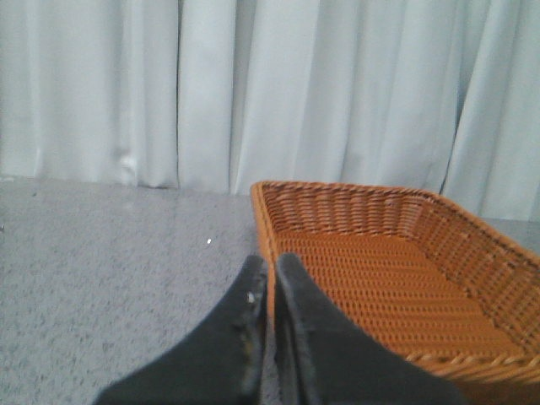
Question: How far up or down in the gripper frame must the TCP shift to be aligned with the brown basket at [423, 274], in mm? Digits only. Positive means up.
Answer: -164

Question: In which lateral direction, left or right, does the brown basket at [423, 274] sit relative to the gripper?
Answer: right

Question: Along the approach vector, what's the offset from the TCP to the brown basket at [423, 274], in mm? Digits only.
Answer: 271

